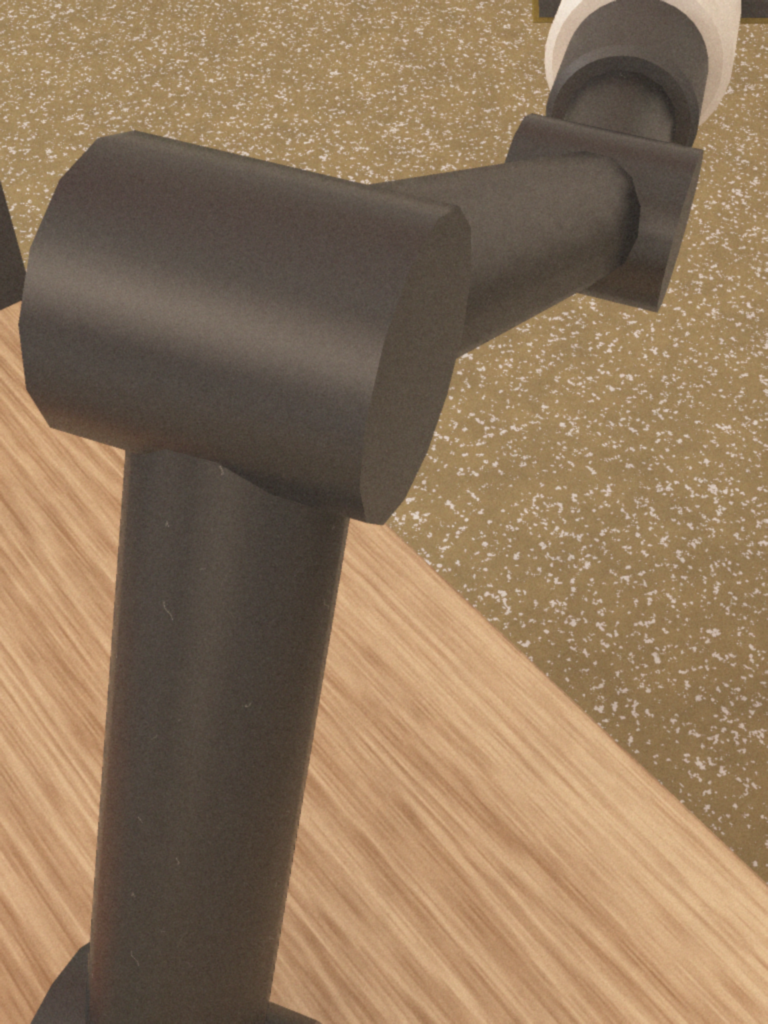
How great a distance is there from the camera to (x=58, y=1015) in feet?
0.96

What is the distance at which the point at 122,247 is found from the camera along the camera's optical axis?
19.4 centimetres

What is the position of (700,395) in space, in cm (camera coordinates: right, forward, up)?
(40.5, 154.3, 14.9)

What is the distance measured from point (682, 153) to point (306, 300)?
26.2cm

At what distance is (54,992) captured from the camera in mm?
295

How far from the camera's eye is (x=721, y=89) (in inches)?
20.27

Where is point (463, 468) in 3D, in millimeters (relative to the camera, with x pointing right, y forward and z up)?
(96, 1460, 53)

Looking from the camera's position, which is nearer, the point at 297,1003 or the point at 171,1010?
the point at 171,1010

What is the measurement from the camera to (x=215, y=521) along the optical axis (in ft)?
0.69

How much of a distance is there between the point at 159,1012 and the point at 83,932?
0.17 m

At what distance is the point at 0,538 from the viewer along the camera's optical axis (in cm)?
53.6

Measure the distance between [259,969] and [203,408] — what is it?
14.2 cm

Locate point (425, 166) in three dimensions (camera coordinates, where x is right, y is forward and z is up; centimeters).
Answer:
(6.4, 185.8, 53.2)

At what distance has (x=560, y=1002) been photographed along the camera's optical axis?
0.41 m

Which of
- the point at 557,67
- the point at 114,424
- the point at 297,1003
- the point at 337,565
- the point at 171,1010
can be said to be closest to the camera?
the point at 114,424

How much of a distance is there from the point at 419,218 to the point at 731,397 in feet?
4.66

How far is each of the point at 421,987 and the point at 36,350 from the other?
0.29 metres

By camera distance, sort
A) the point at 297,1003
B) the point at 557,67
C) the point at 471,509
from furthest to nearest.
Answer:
the point at 471,509, the point at 557,67, the point at 297,1003

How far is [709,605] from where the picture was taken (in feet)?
4.37

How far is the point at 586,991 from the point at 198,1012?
7.54 inches

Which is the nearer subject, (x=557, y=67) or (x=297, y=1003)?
(x=297, y=1003)

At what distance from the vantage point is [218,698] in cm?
22.8
